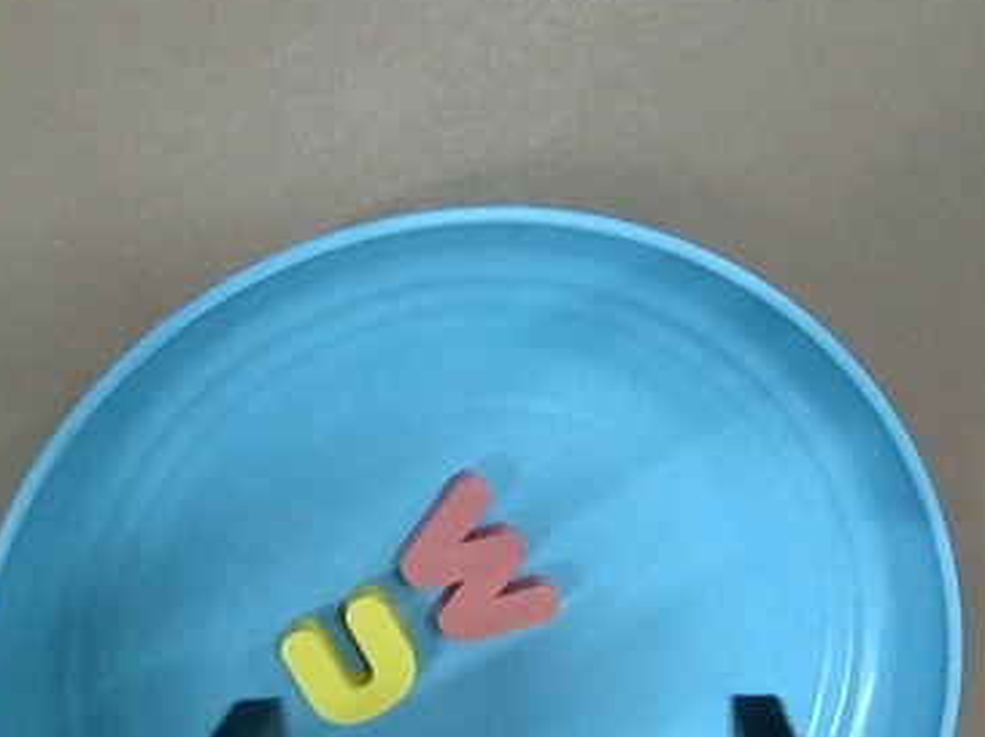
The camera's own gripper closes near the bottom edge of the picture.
(1) Give the vertical distance between the gripper's pointing direction and the sky blue plate located at (x=786, y=403) in the hand-mounted camera view. (in cm)
Solution: 4.2 centimeters up.
(2) What forward distance along the gripper's axis separates the fingertips from the sky blue plate located at (x=786, y=403)? (in cm)
Solution: 6.1 centimeters.
(3) Figure out whether the sky blue plate located at (x=786, y=403) lies left or right of the hand.
Solution: Right.
